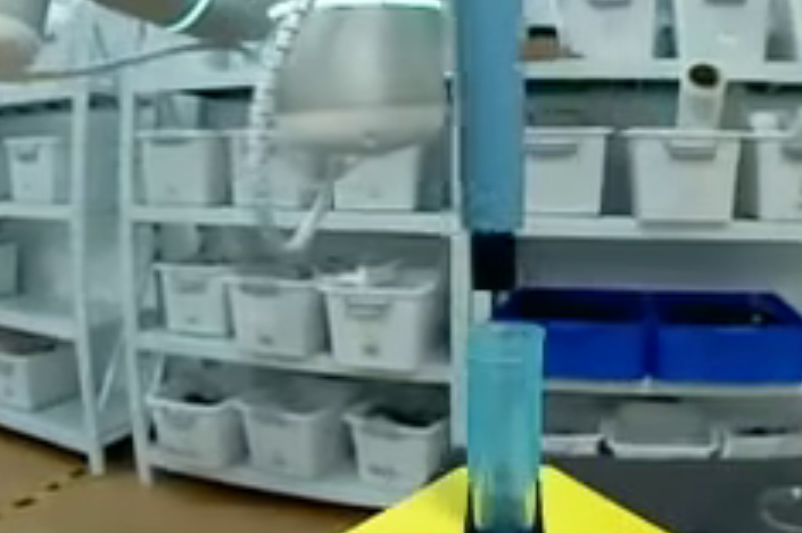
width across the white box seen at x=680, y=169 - 0.26 metres
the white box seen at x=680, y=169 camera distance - 1.76 metres
